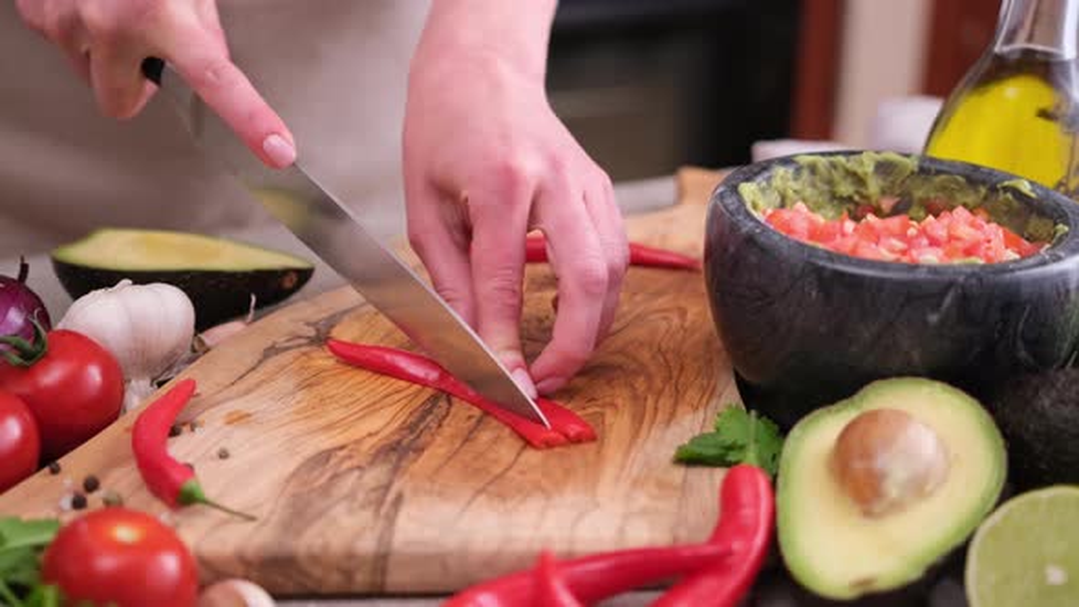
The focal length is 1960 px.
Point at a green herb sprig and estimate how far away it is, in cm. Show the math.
Location: (736, 441)
Opposite edges: (675, 452), (781, 437)
Size in the image = √((781 − 675)² + (452 − 437)²) = 107 px
Physical size ≈ 3.6 cm
Distance = focal length × physical size / size in the image = 1960 × 3.6 / 107 = 65.9 cm
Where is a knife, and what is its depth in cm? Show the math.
Location: (348, 251)
Opposite edges: (143, 64), (549, 426)
Size in the image = √((549 − 143)² + (426 − 64)²) = 544 px
Physical size ≈ 19.6 cm
Distance = focal length × physical size / size in the image = 1960 × 19.6 / 544 = 70.6 cm
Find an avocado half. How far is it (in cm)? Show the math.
Location: (183, 269)
Opposite edges: (52, 255), (306, 282)
Size in the image = √((306 − 52)² + (282 − 255)²) = 255 px
Physical size ≈ 10.4 cm
Distance = focal length × physical size / size in the image = 1960 × 10.4 / 255 = 79.9 cm
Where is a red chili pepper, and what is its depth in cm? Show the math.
Location: (461, 390)
Opposite edges: (328, 340), (595, 439)
Size in the image = √((595 − 328)² + (439 − 340)²) = 285 px
Physical size ≈ 10.4 cm
Distance = focal length × physical size / size in the image = 1960 × 10.4 / 285 = 71.5 cm
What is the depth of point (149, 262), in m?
0.80
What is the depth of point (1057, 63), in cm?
77.9
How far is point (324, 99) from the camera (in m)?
0.95
